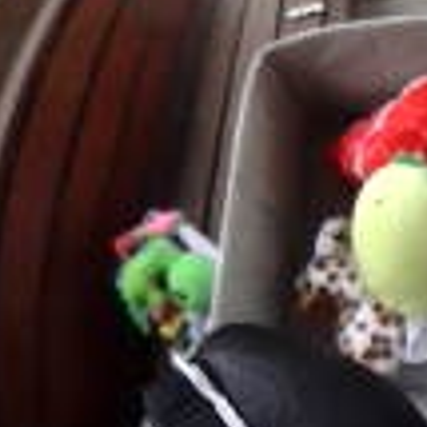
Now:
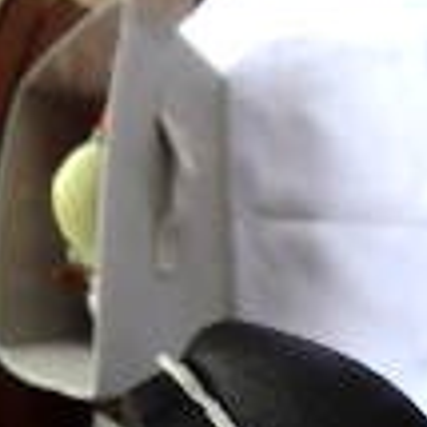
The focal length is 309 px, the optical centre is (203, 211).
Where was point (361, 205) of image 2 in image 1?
out of view
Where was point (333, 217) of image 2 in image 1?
out of view
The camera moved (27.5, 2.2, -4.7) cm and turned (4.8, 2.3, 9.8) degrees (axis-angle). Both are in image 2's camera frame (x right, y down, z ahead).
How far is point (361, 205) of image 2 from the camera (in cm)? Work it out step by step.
In image 1: out of view, so can't triangulate
Estimated depth ≈ 24.5 cm
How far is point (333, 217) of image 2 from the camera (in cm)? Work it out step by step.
In image 1: out of view, so can't triangulate
Estimated depth ≈ 25.8 cm
